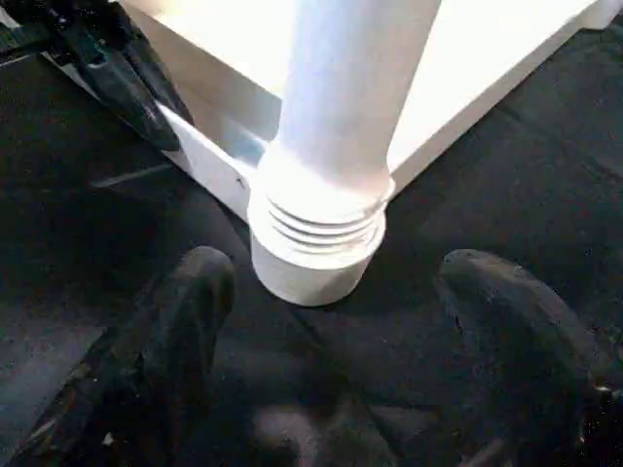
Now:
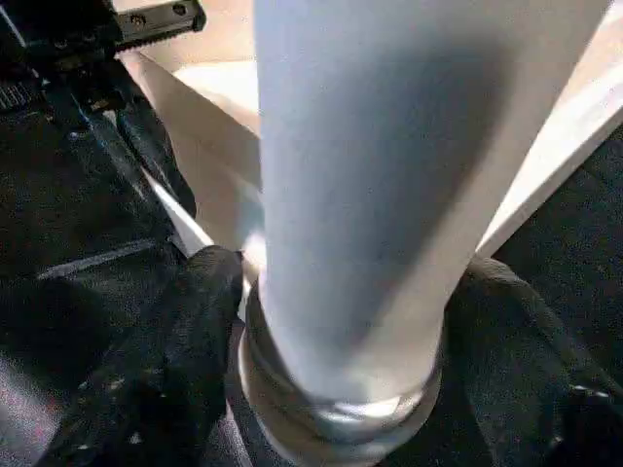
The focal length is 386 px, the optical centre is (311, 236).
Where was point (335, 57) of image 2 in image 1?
out of view
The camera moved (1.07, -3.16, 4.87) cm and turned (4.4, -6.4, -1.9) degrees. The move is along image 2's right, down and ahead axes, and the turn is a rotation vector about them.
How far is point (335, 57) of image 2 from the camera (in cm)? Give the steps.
Match in image 1: out of view, so can't triangulate
Depth by eye ~ 4.1 cm
